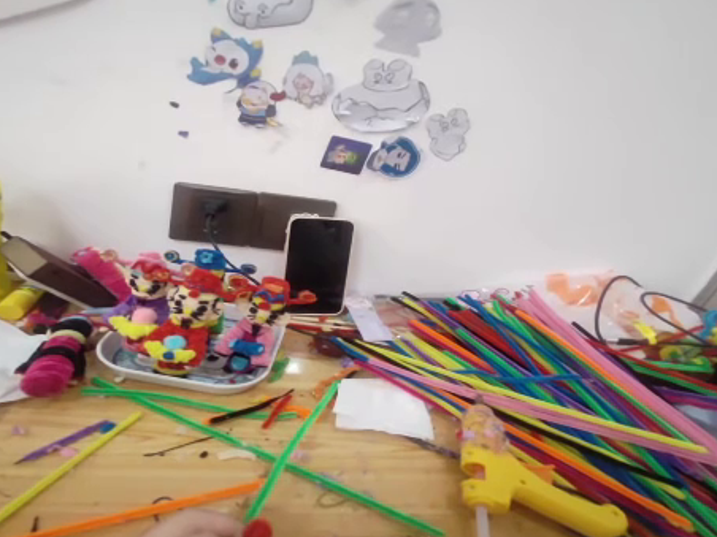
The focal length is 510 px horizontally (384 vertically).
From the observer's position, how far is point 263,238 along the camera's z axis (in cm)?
55.0

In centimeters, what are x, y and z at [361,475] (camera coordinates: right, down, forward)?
(0.1, 19.7, 37.1)

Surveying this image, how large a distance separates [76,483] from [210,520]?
0.132 metres

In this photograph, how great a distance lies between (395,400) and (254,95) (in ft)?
1.272

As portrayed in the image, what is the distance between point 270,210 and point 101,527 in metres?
0.374

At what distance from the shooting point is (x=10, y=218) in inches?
19.83

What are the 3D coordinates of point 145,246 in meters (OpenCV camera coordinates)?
(-0.233, -0.033, 0.537)

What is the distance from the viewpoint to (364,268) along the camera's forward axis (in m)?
0.608

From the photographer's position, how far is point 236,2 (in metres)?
0.411

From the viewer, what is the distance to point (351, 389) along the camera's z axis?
0.442 m

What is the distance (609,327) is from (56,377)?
22.03 inches

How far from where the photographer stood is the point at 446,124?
0.510 m

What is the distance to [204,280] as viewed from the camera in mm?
380

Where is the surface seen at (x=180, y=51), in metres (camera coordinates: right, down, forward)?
(-0.158, -0.257, 0.430)

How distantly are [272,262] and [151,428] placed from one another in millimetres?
254

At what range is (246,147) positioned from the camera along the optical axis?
490mm

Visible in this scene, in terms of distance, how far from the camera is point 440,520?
1.143ft
